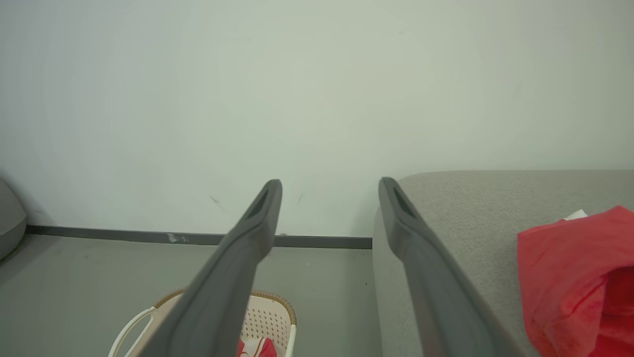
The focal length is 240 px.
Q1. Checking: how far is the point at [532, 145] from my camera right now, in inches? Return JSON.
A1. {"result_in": 21.3}

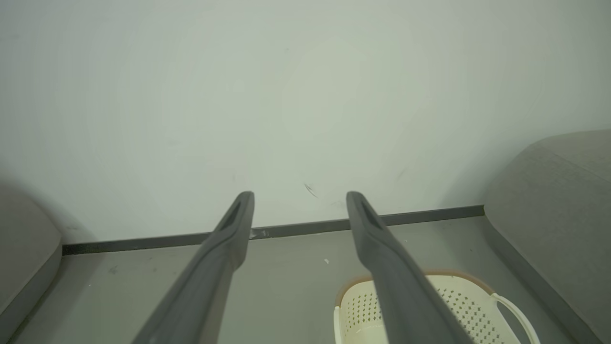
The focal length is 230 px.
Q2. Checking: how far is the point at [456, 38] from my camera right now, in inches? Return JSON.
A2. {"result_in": 18.6}

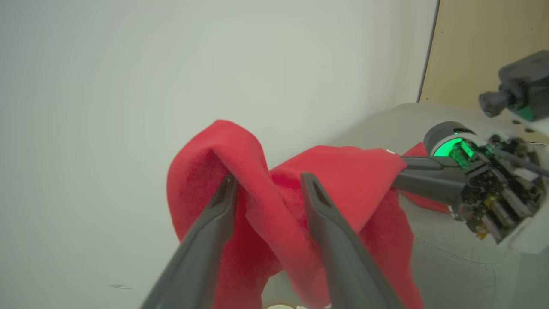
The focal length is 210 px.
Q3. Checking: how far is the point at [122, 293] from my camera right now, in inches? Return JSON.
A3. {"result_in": 19.9}

